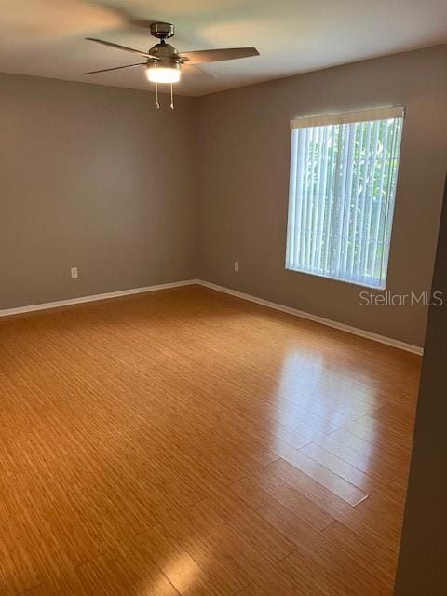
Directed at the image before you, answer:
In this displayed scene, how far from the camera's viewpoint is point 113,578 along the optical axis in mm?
1642

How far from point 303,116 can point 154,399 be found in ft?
10.2

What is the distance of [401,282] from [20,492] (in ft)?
10.6

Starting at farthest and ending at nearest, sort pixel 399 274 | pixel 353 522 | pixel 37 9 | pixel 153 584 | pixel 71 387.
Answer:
pixel 399 274
pixel 71 387
pixel 37 9
pixel 353 522
pixel 153 584

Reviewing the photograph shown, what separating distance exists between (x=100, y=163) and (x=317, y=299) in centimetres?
291

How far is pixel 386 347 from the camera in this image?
3971mm

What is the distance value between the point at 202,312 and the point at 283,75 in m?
2.59

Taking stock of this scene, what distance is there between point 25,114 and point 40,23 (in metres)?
1.87

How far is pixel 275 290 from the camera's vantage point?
5086mm

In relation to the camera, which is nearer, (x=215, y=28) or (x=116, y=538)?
(x=116, y=538)

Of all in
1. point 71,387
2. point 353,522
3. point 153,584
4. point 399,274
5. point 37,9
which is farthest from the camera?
point 399,274

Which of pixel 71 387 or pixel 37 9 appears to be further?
pixel 71 387

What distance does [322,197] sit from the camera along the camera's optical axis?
4.34 meters

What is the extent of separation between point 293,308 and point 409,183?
183 cm

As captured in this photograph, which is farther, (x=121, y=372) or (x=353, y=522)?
(x=121, y=372)

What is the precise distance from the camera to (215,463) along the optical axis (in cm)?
233

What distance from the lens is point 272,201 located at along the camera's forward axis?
4906 millimetres

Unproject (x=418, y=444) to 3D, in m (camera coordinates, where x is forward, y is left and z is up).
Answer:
(1.07, -0.47, -0.36)

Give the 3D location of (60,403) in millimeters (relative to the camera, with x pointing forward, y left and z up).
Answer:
(2912, 1078, -701)

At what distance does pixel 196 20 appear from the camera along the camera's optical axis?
2.76 metres

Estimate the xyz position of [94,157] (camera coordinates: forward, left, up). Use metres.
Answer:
(5.02, 1.47, 1.60)

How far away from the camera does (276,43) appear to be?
3.24 meters

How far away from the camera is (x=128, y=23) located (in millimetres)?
2838
